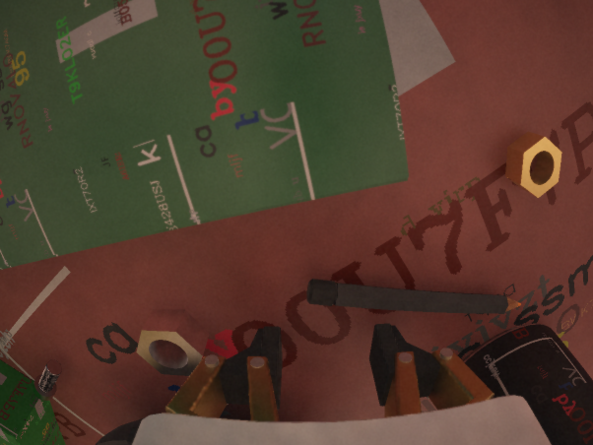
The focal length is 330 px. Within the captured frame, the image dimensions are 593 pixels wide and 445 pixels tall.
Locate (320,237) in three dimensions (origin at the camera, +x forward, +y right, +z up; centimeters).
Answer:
(11.0, 0.8, -0.5)

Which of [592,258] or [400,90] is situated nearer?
[400,90]

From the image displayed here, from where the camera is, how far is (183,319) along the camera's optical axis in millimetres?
118

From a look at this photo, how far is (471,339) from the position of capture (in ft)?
0.434

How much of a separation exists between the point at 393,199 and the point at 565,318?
0.136 metres

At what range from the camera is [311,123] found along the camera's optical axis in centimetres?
6.4

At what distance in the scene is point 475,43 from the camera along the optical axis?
3.26 inches

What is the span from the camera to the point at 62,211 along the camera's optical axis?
0.071 meters

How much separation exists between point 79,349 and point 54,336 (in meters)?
0.016

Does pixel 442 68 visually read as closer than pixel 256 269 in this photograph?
Yes

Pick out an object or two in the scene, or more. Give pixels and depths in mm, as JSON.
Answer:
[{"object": "bolt", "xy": [47, 381], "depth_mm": 133}, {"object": "nut", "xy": [175, 332], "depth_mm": 110}, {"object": "pencil", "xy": [405, 298], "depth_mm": 111}, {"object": "can", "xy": [548, 387], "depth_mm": 92}]

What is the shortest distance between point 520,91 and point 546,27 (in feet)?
0.096

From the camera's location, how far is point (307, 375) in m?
0.138

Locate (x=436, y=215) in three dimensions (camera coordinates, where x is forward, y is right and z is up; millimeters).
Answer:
(107, 49, 2)

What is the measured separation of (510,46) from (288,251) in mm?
106

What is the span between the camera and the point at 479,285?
120 millimetres

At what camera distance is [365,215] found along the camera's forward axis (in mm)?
107

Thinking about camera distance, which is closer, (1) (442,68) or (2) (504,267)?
(1) (442,68)
